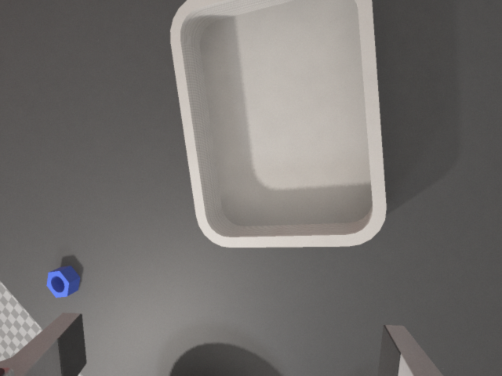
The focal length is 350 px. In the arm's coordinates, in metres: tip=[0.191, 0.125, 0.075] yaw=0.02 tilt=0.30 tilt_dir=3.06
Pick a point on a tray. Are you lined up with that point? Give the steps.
Tray: at (281, 121)
Where the gripper would land: (301, 234)
Gap right in the picture ≈ -0.018 m
Gap up in the picture ≈ 0.082 m
Picture right, in the arm's axes = (cos(yaw), sin(yaw)) = (cos(0.02), sin(0.02)) = (1.000, 0.020)
Picture up, in the arm's axes = (-sin(yaw), cos(yaw)) = (-0.020, 1.000)
Move = gap right × picture right + gap up × picture up = -0.018 × (1.000, 0.020) + 0.082 × (-0.020, 1.000) = (-0.020, 0.082) m
Target = tip + move = (0.191, 0.125) + (-0.020, 0.082) = (0.171, 0.207) m
Length of the move = √((-0.020)² + 0.082²) = 0.084 m
Lined up (within 0.02 m)? 0.084 ≥ 0.02, so no
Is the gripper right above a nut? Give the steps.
Nut: at (68, 279)
Where the gripper would land: (301, 234)
Gap right in the picture ≈ -0.216 m
Gap up in the picture ≈ -0.069 m
Picture right, in the arm's axes = (cos(yaw), sin(yaw)) = (cos(0.02), sin(0.02)) = (1.000, 0.020)
Picture up, in the arm's axes = (-sin(yaw), cos(yaw)) = (-0.020, 1.000)
Move = gap right × picture right + gap up × picture up = -0.216 × (1.000, 0.020) + (-0.069) × (-0.020, 1.000) = (-0.215, -0.073) m
Target = tip + move = (0.191, 0.125) + (-0.215, -0.073) = (-0.024, 0.052) m
Length of the move = √((-0.215)² + (-0.073)²) = 0.227 m
Lined up (within 0.02 m)? 0.227 ≥ 0.02, so no
